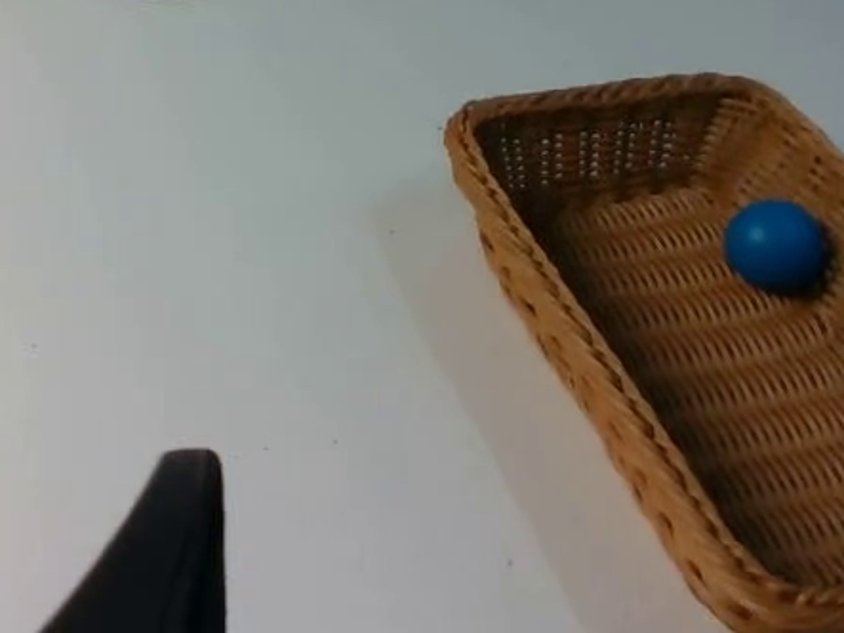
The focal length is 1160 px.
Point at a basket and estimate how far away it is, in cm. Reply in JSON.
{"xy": [542, 273], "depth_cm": 51.3}
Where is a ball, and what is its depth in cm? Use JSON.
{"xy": [778, 246], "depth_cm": 57.0}
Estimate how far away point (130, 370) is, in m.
0.54
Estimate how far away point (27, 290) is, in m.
0.58
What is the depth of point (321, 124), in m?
0.69
